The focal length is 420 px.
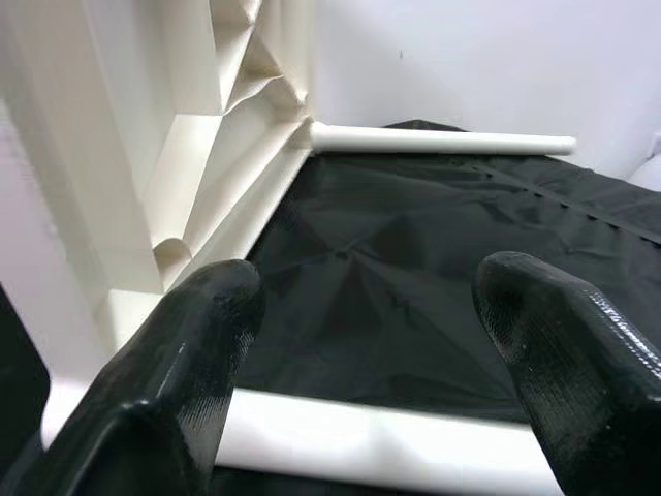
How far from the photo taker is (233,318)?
0.255ft

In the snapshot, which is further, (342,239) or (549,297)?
(342,239)

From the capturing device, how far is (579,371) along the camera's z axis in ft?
0.208

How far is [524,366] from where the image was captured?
81mm

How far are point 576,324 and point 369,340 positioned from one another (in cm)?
16.2

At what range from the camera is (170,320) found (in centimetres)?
6.7

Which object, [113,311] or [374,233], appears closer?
[113,311]

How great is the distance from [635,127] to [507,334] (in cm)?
96.2

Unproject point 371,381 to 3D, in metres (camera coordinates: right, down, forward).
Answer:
(0.018, 0.063, 0.197)

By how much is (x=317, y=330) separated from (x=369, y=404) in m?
0.061

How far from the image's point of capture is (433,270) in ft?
0.920

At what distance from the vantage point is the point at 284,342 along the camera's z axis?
226 mm

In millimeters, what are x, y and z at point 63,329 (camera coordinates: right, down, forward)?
(-92, 28, 144)

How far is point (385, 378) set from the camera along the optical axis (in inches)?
7.78

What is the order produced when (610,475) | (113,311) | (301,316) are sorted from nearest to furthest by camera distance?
1. (610,475)
2. (113,311)
3. (301,316)

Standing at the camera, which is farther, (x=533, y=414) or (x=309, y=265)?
(x=309, y=265)

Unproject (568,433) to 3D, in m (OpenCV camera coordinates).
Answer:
(0.037, 0.029, 0.066)

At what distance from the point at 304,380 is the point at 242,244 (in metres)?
0.143

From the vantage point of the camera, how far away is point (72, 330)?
14.5cm

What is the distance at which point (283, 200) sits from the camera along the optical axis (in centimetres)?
40.4

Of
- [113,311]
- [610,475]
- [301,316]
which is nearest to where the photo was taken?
[610,475]

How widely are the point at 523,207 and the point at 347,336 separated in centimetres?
23.0
